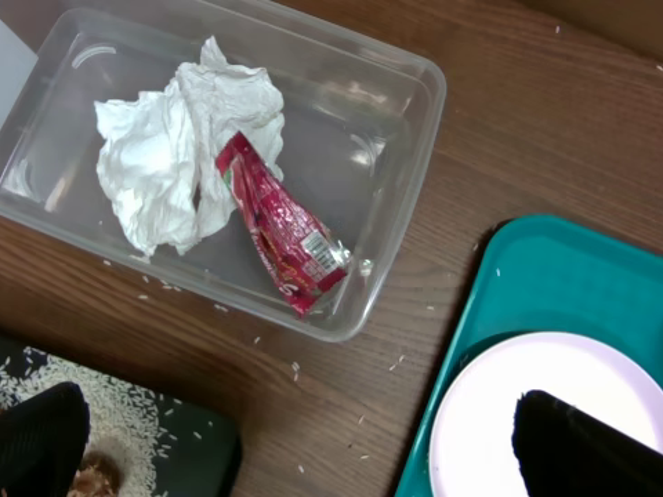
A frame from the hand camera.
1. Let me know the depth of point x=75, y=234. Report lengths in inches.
13.7in
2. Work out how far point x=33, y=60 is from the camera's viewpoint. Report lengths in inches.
13.5in
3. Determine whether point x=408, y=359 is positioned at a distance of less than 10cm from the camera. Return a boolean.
false
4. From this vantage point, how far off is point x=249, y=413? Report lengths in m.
0.341m
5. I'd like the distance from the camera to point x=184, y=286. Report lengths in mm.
345mm
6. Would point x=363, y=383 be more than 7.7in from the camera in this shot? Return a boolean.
true
